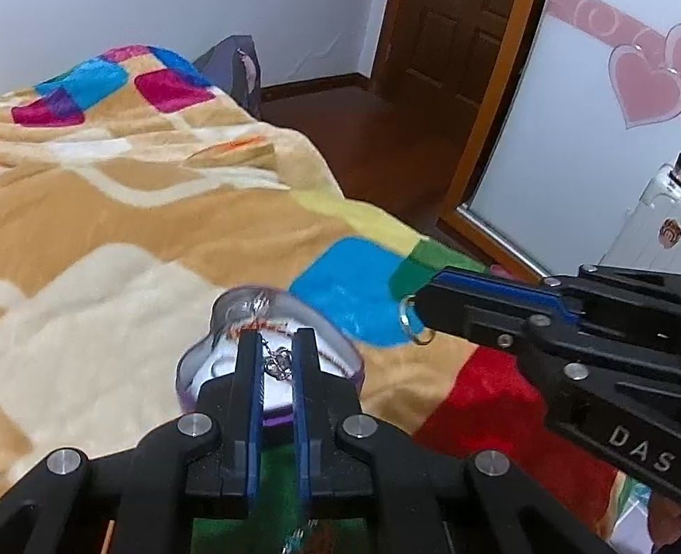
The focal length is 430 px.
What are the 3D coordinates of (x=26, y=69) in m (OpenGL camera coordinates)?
(-0.964, 0.635, -0.939)

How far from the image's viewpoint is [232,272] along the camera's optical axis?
0.306 m

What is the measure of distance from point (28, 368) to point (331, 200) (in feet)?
0.986

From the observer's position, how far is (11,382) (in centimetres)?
19.6

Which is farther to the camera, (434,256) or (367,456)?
(434,256)

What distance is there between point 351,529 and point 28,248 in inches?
11.14

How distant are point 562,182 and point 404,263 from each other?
94.3 cm

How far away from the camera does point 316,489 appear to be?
0.071 meters

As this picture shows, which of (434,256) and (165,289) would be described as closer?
(165,289)

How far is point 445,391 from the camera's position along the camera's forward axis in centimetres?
25.8

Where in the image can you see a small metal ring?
(415, 322)

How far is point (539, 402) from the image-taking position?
26.2 cm

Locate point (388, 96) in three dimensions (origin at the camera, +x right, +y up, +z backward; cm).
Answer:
(27.3, 93.5, -208.9)

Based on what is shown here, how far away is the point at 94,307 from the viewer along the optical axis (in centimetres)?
25.6

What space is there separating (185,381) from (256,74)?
1.377 metres

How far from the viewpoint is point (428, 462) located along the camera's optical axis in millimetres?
78

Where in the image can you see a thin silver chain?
(279, 362)

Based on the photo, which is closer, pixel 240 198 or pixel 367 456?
pixel 367 456

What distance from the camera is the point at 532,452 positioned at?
0.774 ft
